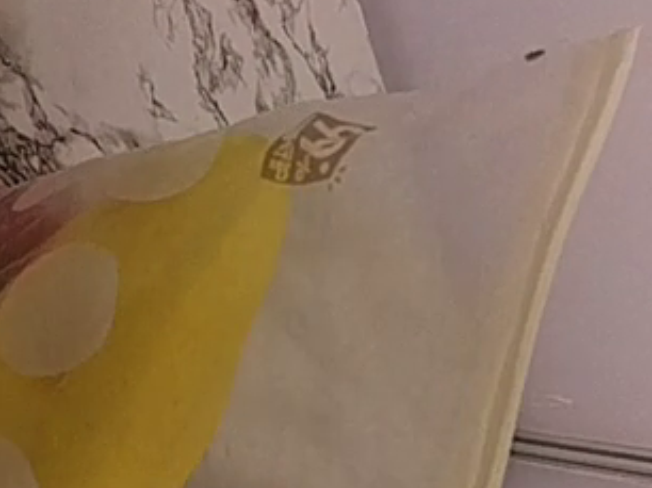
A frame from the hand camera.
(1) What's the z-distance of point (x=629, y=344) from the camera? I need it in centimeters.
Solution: That's 69.8 cm.
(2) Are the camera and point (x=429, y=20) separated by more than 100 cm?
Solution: no
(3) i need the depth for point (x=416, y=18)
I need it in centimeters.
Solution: Roughly 53.4 cm from the viewpoint.
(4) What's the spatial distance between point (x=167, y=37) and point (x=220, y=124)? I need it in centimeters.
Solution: About 6.3 cm.
